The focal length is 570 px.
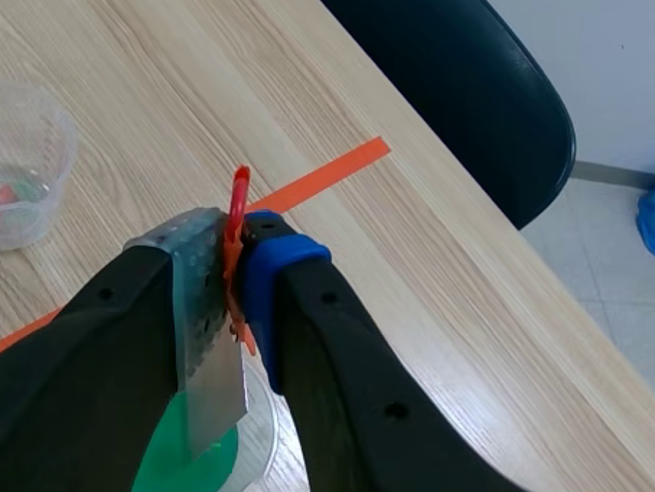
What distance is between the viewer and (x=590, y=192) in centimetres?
177.6

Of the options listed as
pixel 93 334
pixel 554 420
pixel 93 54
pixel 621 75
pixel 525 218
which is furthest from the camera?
pixel 621 75

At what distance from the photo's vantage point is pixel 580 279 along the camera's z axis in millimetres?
1610

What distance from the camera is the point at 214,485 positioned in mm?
350

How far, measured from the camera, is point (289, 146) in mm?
511

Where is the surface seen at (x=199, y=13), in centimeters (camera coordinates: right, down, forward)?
(-12.5, -22.8, 53.5)

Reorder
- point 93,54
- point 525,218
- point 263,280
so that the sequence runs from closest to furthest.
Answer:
point 263,280 < point 93,54 < point 525,218

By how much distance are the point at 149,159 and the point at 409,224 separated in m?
0.239

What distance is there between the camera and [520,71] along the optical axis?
57.8 centimetres

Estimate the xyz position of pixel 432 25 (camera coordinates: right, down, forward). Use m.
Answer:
(0.111, -0.235, 0.597)

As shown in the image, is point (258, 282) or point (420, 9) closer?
point (258, 282)

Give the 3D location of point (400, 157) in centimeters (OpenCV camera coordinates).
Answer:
(7.1, -8.7, 55.8)

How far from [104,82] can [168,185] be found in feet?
0.360

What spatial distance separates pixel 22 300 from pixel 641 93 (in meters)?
1.486

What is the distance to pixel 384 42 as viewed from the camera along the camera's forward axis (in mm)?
617

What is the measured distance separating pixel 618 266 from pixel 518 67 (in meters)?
1.310

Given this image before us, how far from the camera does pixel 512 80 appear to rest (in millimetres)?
579

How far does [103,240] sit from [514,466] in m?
0.367

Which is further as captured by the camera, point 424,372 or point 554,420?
point 554,420

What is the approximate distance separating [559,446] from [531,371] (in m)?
0.063

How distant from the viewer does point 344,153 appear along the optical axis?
1.746ft

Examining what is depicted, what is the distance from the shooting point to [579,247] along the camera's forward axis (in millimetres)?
1660

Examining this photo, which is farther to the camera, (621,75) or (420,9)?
(621,75)
